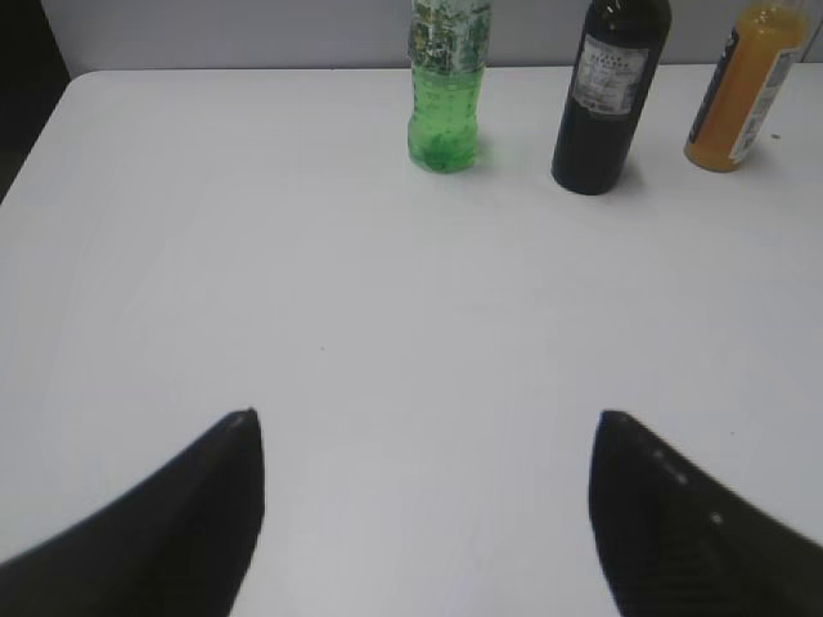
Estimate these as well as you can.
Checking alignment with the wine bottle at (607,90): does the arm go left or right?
right
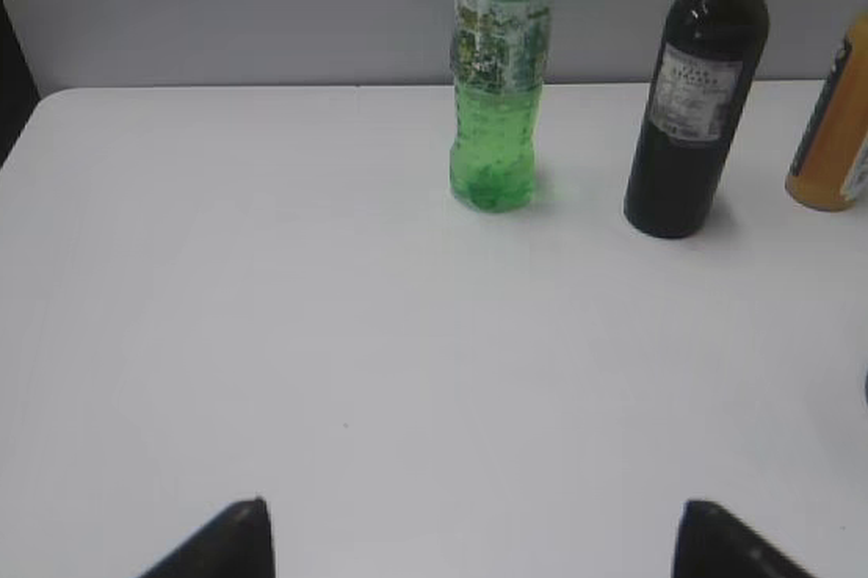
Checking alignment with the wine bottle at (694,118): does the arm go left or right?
right
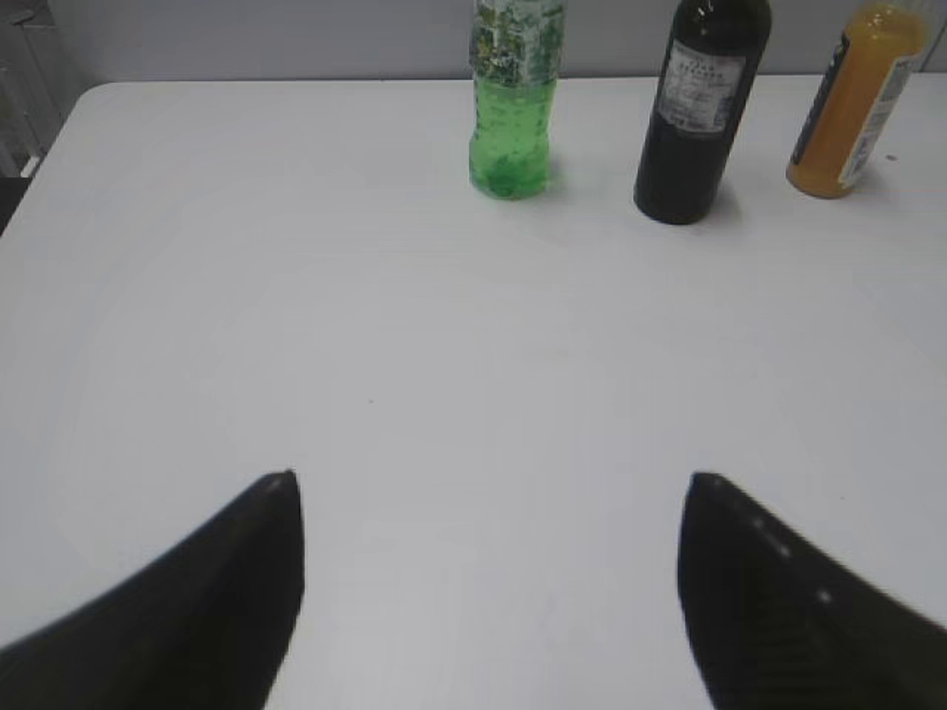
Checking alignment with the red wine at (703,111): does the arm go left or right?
right
